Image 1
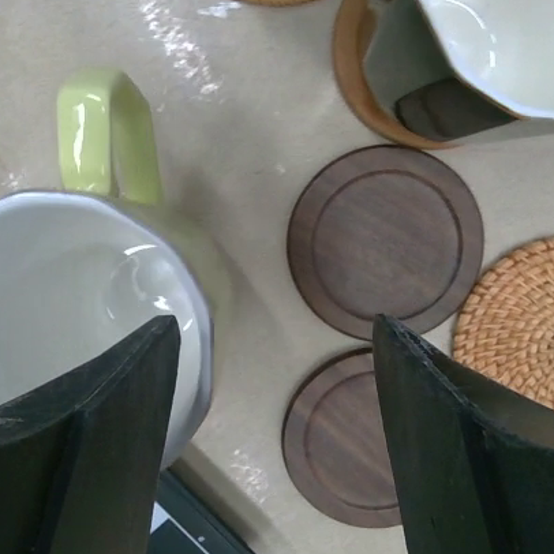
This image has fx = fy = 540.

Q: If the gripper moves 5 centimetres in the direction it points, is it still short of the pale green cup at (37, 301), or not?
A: no
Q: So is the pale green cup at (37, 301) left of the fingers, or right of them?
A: left
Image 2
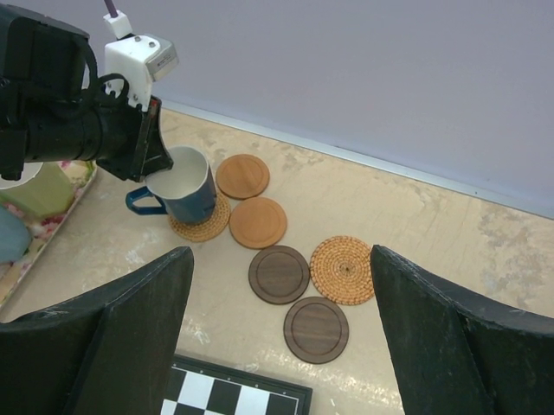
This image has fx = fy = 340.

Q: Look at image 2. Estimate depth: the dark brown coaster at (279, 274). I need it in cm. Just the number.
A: 50
